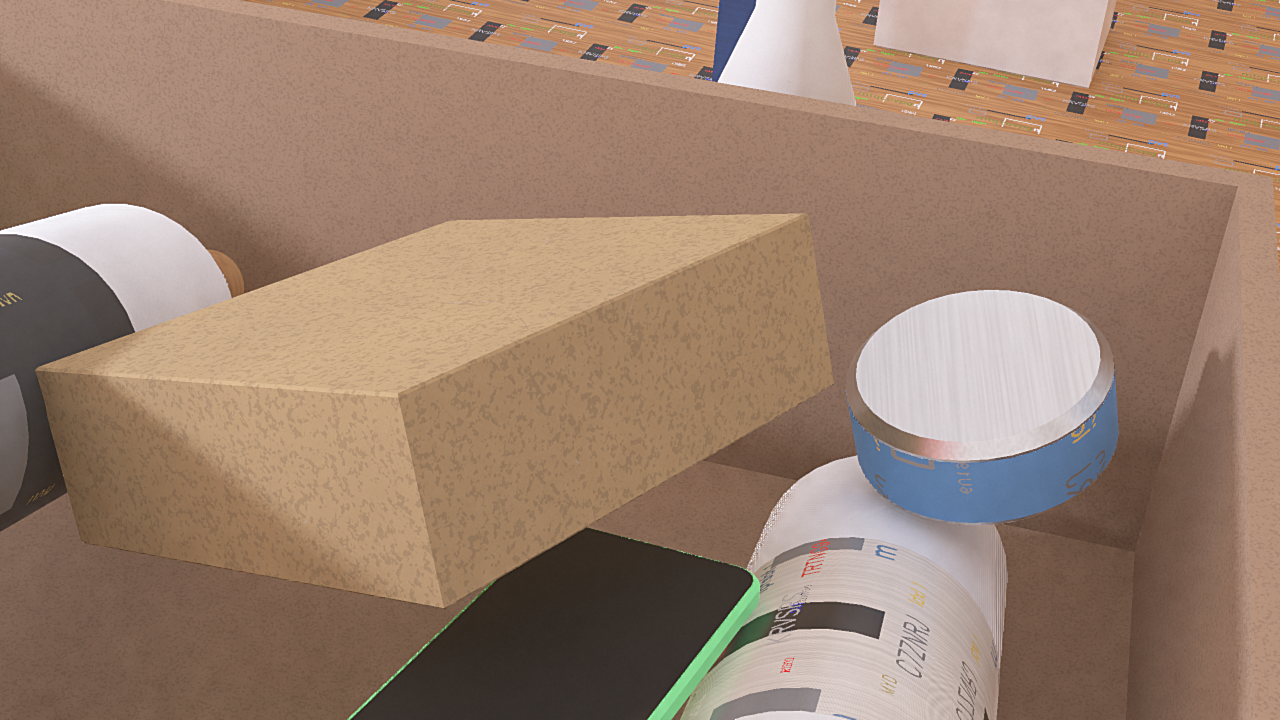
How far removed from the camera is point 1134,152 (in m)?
2.88

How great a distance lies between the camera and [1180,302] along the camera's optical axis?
658 mm

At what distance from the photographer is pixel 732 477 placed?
0.74 meters

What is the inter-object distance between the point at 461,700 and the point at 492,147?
0.30 meters

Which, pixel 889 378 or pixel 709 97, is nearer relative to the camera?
pixel 889 378

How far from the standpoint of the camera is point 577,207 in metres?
0.70

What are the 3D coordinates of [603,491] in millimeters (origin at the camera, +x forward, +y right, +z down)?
(473, -10, 35)

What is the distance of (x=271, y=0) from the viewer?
3165mm

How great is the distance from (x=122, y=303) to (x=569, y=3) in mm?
2736

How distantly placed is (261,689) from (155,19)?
271 mm

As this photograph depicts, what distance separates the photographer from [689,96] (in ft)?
2.18

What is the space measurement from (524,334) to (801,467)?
31.0 cm

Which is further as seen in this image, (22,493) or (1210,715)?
(22,493)

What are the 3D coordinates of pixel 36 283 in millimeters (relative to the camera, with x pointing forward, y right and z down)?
(544, -184, -23)

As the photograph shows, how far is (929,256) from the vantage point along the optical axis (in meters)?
0.68

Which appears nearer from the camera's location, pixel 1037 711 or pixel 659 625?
pixel 659 625

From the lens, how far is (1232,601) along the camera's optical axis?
0.47 m
